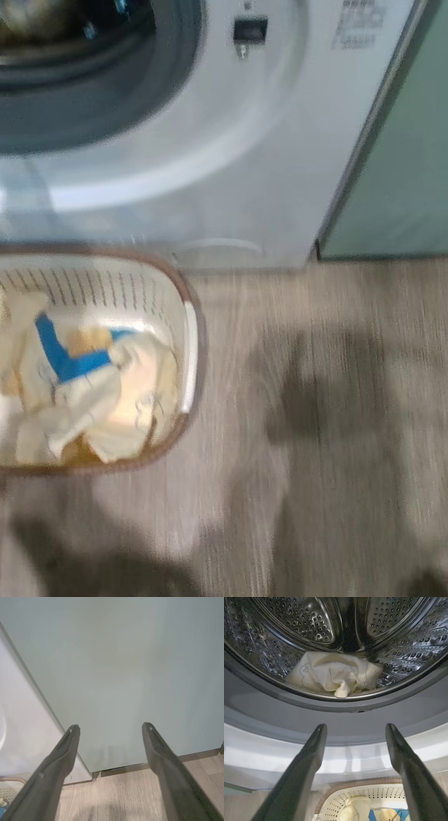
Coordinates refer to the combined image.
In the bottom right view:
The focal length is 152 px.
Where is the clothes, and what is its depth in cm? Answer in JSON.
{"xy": [334, 676], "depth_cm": 26.2}
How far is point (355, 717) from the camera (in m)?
0.25
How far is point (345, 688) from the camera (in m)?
0.28
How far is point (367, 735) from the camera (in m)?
0.23
